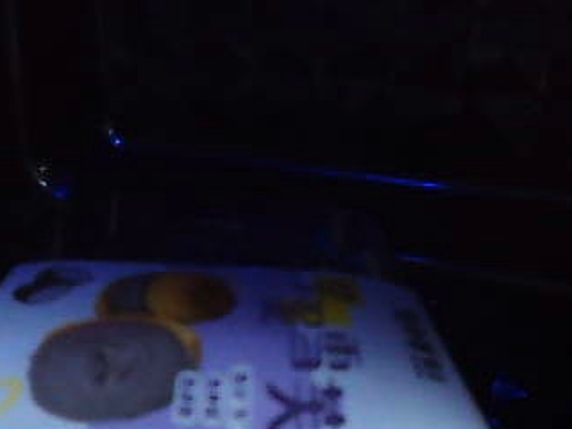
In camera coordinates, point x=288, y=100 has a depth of 323mm.
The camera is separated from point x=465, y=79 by 308mm.
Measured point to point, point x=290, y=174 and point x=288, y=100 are 30mm apart.
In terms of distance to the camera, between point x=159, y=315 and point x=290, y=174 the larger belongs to point x=290, y=174.
